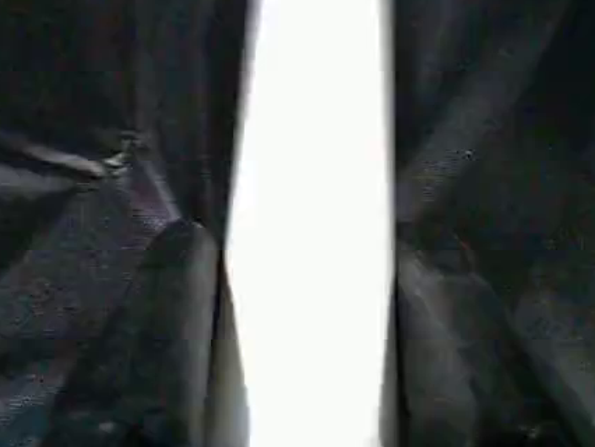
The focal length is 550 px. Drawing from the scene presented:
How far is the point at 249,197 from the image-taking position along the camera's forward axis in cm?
10.4

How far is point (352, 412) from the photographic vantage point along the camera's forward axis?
0.295 ft

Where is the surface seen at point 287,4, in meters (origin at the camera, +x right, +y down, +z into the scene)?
(-0.002, -0.048, 0.119)

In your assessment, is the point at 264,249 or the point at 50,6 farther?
the point at 50,6

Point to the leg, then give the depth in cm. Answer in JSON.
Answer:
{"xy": [312, 190], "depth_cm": 10.5}

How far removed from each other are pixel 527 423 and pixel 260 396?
0.129ft

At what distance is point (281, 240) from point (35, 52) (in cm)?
8.9

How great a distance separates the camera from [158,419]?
2.52 inches

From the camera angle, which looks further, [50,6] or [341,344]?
[50,6]

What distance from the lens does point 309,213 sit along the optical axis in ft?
0.34

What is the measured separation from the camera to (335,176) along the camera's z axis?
0.11m

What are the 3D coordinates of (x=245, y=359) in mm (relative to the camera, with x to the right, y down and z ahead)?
(-9, 22, 91)

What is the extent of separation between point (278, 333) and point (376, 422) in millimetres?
21

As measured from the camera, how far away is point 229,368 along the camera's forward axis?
0.09 metres

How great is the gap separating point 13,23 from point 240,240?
9.7cm

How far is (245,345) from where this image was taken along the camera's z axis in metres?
0.09

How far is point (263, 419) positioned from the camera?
0.09 meters
